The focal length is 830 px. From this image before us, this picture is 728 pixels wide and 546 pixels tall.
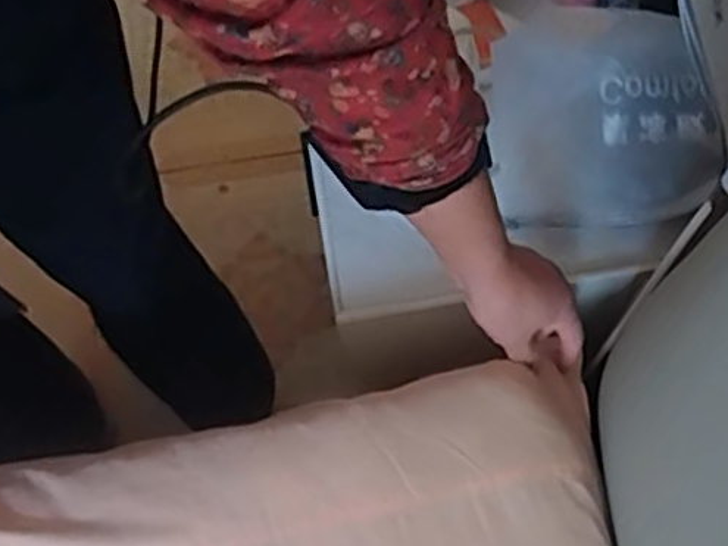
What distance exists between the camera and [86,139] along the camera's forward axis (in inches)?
26.97

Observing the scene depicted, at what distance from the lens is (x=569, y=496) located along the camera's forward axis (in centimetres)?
54.3

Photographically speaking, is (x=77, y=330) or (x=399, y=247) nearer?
(x=399, y=247)

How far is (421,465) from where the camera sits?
555 mm

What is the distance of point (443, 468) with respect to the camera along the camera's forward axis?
553 millimetres

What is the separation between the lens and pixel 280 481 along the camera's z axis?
0.573 m

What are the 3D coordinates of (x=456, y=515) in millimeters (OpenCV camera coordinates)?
(63, 163, 539)

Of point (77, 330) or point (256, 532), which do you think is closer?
point (256, 532)

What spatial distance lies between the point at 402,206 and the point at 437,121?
7.8 centimetres

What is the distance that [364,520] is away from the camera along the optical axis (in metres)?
0.548

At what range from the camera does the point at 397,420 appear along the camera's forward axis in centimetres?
57.7

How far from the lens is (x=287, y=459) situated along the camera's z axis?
580 millimetres

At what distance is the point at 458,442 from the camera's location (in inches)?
22.06

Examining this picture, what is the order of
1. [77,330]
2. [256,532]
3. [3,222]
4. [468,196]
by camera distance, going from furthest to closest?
[77,330] → [3,222] → [256,532] → [468,196]

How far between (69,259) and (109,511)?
23.1cm

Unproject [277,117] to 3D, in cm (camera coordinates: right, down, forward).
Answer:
(-12.0, -22.5, 131.0)

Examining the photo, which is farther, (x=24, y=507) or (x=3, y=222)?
(x=3, y=222)

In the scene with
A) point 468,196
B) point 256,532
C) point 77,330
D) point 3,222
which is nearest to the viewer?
point 468,196

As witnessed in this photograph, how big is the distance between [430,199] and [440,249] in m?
0.048

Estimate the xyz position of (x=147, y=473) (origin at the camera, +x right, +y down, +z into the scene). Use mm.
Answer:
(-149, 143, 597)

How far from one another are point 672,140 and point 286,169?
769 mm

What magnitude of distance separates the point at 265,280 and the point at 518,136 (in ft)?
2.166

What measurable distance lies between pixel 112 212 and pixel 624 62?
432mm
